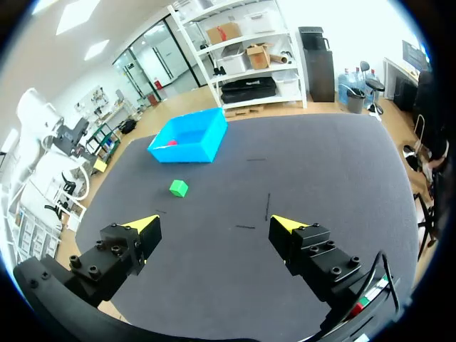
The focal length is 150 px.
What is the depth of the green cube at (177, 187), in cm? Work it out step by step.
True span ≈ 4.5 cm
Edge pixels: (171, 183), (186, 193)
Span in the image = √((186 − 171)² + (193 − 183)²) = 18 px
Depth = focal length × true span ÷ span in the image = 150 × 4.5 ÷ 18 = 37.5 cm
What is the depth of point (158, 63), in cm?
325.8
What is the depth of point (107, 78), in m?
3.239
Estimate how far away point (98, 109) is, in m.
3.287
